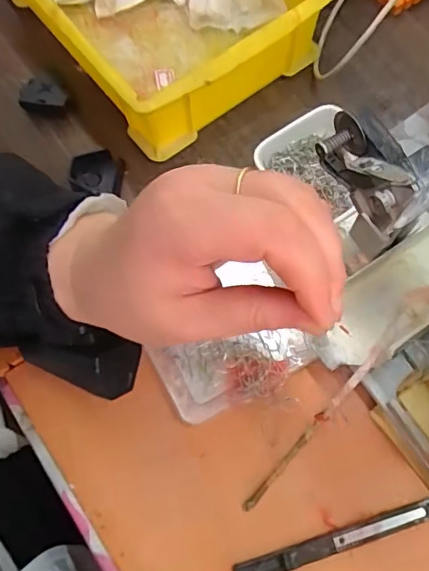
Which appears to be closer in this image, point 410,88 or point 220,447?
point 220,447

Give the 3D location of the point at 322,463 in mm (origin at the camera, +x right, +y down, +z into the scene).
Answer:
(68, 110, 319)

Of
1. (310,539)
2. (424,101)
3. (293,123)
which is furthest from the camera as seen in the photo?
(424,101)

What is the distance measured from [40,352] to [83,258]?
0.285ft

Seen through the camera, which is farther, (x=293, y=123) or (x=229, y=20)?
(x=229, y=20)

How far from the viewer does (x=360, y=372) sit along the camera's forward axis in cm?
30.8

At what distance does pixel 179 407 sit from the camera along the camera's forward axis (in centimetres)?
33.3

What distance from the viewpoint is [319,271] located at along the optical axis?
176 millimetres

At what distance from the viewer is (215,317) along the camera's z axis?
0.20m

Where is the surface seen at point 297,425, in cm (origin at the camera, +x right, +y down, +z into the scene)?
(5.4, 9.0, 33.1)

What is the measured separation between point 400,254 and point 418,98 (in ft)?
0.55

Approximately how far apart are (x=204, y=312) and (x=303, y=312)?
0.134 feet

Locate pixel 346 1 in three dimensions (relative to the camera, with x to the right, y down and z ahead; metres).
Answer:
(0.116, -0.250, 0.422)

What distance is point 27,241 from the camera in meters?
0.24

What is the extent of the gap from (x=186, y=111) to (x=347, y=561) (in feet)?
1.01

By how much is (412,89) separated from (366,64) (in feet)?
0.15

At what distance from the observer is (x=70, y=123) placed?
15.78 inches

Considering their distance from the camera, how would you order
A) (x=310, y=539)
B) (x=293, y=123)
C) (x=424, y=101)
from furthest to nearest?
(x=424, y=101)
(x=293, y=123)
(x=310, y=539)

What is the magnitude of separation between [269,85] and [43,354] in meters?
0.28

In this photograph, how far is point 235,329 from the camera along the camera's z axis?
0.676 feet

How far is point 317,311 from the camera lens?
185 millimetres

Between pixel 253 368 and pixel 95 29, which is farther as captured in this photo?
pixel 95 29

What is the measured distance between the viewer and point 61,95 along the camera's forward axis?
394 mm
